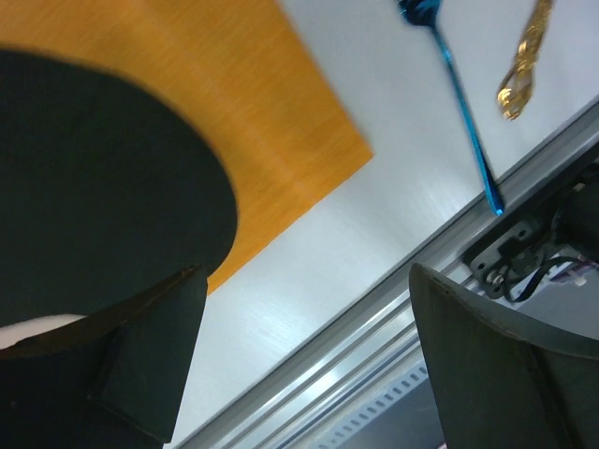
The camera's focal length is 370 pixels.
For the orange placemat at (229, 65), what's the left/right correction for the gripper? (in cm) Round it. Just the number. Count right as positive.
-4
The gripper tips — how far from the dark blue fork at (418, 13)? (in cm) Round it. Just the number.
14
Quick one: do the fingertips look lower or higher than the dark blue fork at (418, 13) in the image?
lower
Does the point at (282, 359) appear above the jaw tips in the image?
no
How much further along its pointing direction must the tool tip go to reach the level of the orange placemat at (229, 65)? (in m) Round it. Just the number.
0.08
